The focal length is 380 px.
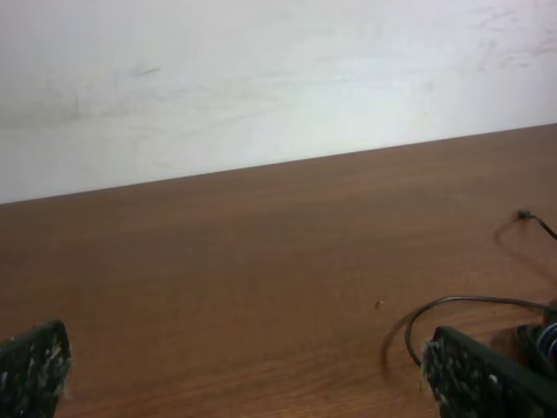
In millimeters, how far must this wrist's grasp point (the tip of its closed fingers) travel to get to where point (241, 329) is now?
243

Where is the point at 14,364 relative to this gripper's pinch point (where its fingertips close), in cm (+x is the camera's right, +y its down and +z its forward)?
(-4.5, -0.4, -2.5)

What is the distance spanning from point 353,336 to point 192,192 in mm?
341

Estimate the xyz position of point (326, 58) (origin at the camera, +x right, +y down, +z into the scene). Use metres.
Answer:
(0.073, -0.229, 0.580)

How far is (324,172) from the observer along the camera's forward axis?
596mm

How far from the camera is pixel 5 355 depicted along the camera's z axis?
0.225 feet

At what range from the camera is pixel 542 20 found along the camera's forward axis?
0.627m

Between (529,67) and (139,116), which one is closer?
(139,116)

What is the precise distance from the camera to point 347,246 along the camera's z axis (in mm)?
424

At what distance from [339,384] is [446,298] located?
135 millimetres

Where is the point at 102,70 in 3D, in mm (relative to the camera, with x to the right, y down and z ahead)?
(-249, -197, 518)

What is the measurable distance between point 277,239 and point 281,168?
0.672ft

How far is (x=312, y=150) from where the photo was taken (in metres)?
0.647

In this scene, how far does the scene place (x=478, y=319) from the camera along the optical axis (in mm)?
324

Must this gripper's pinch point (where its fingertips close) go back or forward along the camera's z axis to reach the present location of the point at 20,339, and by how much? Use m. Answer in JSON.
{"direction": "back", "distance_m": 0.020}

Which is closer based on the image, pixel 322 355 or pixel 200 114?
pixel 322 355

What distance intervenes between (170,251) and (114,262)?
6.3cm

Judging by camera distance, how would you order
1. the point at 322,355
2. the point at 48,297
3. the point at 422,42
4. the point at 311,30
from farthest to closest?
the point at 422,42 > the point at 311,30 > the point at 48,297 > the point at 322,355

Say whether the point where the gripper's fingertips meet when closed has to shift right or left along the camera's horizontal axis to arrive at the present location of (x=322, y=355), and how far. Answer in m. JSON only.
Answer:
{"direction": "right", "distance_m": 0.041}

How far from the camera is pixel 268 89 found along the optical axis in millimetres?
582

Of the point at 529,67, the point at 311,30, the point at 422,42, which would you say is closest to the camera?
the point at 311,30

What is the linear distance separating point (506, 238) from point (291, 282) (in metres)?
0.243

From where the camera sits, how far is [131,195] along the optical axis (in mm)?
564

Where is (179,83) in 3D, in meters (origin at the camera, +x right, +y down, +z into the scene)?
(-0.147, -0.186, 0.549)

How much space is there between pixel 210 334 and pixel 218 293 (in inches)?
2.10

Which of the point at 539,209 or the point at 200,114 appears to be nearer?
the point at 539,209

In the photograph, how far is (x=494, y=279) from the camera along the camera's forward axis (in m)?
0.368
